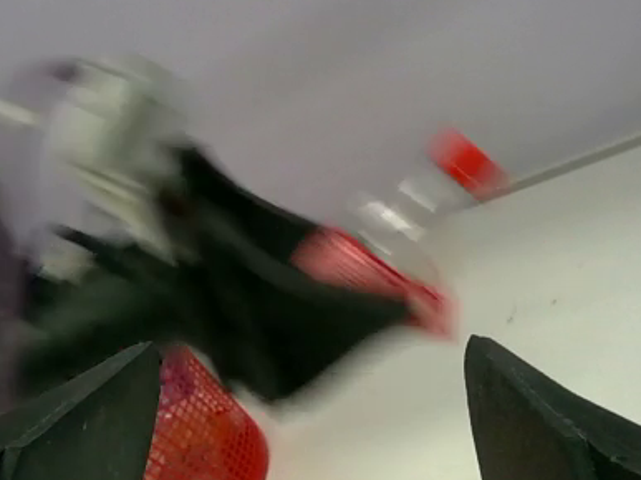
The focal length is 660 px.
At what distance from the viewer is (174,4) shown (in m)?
0.739

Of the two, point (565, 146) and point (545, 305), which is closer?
point (545, 305)

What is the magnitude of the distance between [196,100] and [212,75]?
4.7 centimetres

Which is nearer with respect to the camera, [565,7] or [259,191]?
[565,7]

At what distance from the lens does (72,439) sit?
3.93 inches

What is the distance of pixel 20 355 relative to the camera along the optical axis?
26.4 centimetres

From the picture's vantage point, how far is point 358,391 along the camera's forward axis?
678 mm

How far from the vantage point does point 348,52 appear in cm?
72.6

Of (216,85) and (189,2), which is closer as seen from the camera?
(189,2)

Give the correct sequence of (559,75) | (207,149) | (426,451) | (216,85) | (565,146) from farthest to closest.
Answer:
1. (207,149)
2. (216,85)
3. (565,146)
4. (559,75)
5. (426,451)

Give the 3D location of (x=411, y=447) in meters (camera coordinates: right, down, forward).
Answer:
(0.083, 0.189, 0.583)

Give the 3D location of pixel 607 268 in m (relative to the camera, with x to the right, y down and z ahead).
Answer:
(0.262, 0.027, 0.590)

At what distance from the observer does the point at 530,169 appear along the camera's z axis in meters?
0.772

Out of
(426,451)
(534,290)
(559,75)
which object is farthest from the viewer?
(559,75)

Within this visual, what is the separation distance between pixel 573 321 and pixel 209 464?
1.196 feet

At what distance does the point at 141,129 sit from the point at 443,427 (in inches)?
16.89

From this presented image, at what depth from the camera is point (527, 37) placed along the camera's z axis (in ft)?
2.178

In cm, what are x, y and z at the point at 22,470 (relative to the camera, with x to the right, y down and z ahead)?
(-3.9, 3.0, 8.4)

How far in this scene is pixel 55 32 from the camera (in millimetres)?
805

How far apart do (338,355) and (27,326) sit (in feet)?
0.429

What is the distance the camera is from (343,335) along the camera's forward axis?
11.26 inches

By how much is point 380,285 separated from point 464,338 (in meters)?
0.372

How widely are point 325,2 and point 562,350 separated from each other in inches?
16.56
